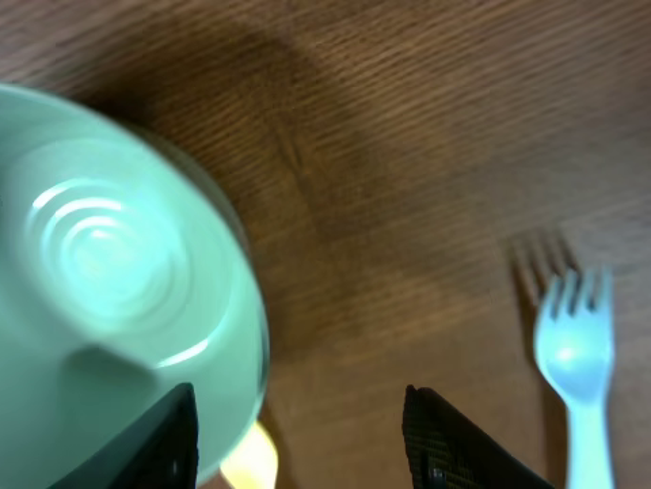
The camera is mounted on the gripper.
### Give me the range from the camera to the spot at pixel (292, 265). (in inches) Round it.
Approximately 6 in.

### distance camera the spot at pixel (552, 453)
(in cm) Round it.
I'd estimate 18 cm.

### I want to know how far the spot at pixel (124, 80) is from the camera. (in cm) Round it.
Roughly 13 cm.

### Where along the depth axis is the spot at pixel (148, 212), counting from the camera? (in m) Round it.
It's roughly 0.14 m from the lens.

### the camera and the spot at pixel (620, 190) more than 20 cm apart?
no

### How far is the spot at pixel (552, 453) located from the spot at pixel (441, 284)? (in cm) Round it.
The distance is about 9 cm.

